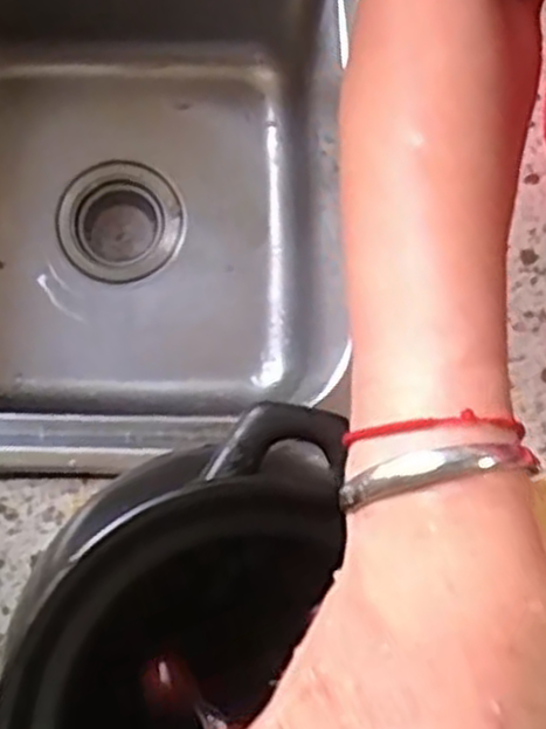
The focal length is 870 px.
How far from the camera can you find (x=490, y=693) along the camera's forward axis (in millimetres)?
254

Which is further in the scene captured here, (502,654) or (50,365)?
(50,365)

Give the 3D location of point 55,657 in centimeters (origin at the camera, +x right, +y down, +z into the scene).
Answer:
(-8.3, 10.9, 34.3)

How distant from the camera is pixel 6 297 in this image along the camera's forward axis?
2.414ft

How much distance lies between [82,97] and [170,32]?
106mm

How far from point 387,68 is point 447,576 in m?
0.174

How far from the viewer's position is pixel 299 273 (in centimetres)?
72.3

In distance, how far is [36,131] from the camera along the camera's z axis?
77.0cm

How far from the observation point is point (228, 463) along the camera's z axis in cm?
36.9

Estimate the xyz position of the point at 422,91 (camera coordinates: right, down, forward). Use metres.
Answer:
(0.052, -0.094, 0.297)

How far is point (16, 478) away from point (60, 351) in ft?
0.726

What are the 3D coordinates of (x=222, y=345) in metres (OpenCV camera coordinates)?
(-0.044, -0.017, 0.753)

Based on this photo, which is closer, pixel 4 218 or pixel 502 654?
pixel 502 654

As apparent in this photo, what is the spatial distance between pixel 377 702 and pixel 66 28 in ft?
2.027

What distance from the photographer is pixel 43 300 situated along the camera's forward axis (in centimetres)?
73.4

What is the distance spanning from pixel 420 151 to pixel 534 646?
149mm

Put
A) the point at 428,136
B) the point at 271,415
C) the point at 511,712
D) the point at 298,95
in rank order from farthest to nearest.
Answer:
the point at 298,95
the point at 271,415
the point at 428,136
the point at 511,712

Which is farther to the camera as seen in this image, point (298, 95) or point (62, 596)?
point (298, 95)

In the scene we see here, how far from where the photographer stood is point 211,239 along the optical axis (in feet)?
2.495

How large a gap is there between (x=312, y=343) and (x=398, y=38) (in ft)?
1.326

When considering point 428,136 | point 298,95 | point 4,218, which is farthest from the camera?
point 4,218

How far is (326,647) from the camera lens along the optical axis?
0.929ft

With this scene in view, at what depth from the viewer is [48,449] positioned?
1.705ft
